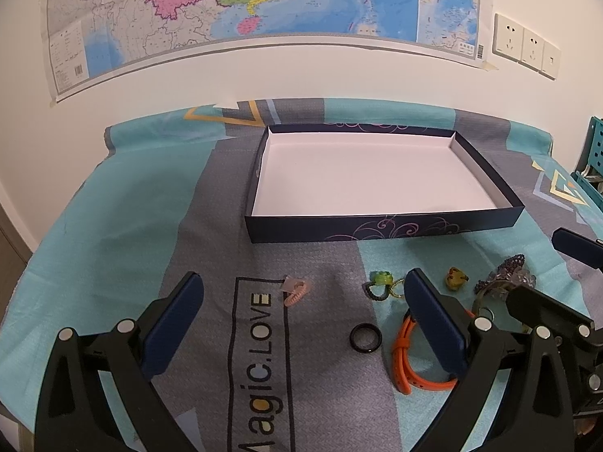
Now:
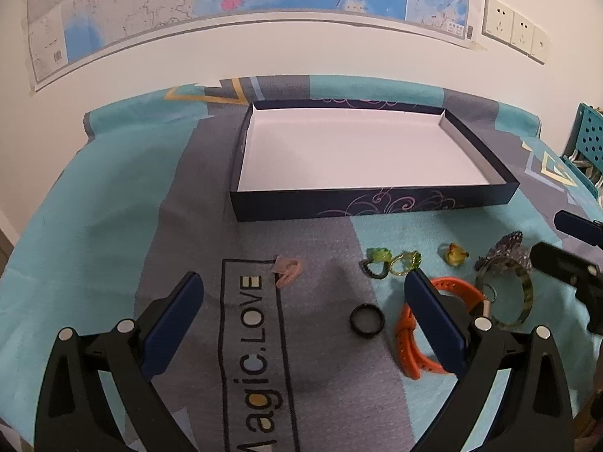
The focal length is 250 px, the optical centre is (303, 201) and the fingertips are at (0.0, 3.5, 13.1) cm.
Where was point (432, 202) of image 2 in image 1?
[436, 228]
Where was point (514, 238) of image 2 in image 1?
[516, 261]
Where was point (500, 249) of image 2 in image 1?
[501, 272]
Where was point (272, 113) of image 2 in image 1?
[287, 137]
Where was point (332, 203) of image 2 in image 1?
[340, 228]
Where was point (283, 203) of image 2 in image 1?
[294, 227]
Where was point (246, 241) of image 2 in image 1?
[259, 261]
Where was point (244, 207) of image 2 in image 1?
[258, 230]
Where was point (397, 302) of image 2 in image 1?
[395, 322]
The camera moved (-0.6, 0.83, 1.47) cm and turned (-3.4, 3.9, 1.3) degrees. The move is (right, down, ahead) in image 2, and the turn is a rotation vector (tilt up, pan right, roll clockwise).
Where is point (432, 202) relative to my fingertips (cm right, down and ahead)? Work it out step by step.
Same point in image 1: (436, 228)
Lens distortion: too large to triangulate
Depth by eye ≈ 20.5 cm
Right of the camera ≈ 11.7 cm
Down from the camera ≈ 0.1 cm
Offset = (right, down, depth) - fingertips = (11.7, 0.1, 20.5) - (0.0, 3.5, 13.1) = (11.7, -3.4, 7.4) cm
Is that point where the fingertips would close? no
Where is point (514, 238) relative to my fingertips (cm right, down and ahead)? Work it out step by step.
Same point in image 1: (516, 261)
Lens distortion: too large to triangulate
Depth by eye ≈ 17.3 cm
Right of the camera ≈ 20.1 cm
Down from the camera ≈ 3.5 cm
Offset = (right, down, depth) - fingertips = (20.1, 3.5, 17.3) - (0.0, 3.5, 13.1) = (20.1, 0.0, 4.2) cm
Is that point where the fingertips would close? no
